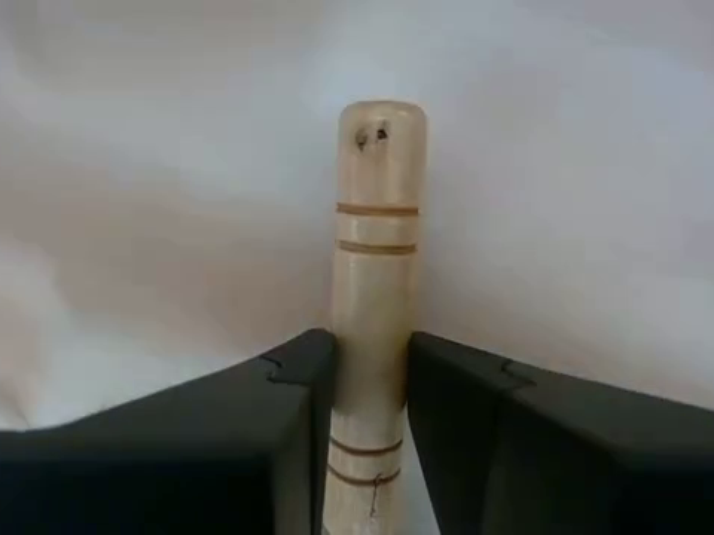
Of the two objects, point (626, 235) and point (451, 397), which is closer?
point (451, 397)

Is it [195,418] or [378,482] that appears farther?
[378,482]

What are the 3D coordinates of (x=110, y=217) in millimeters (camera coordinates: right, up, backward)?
(-58, 12, -111)

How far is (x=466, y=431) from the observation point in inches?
2.85

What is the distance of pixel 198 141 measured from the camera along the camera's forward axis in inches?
4.26

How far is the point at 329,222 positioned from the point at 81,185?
0.060 meters

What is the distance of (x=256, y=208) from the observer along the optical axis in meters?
0.108

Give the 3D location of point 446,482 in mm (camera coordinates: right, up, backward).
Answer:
(15, -35, -81)

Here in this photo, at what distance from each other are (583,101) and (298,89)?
0.060 metres

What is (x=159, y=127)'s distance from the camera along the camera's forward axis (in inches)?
4.28

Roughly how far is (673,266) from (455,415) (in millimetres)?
66

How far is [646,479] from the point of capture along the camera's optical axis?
0.136 ft

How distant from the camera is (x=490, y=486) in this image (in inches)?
2.62

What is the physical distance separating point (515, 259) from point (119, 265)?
9.1 cm

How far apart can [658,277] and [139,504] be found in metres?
0.110

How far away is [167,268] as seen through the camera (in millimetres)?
111

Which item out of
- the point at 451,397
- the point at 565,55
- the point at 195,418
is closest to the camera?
the point at 195,418

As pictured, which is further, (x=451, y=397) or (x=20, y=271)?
(x=20, y=271)

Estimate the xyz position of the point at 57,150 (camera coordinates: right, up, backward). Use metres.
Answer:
(-0.072, 0.028, -0.111)

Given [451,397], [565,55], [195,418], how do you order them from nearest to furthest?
[195,418], [451,397], [565,55]

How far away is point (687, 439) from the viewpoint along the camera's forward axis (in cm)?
4.6

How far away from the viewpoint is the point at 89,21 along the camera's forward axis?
109 millimetres
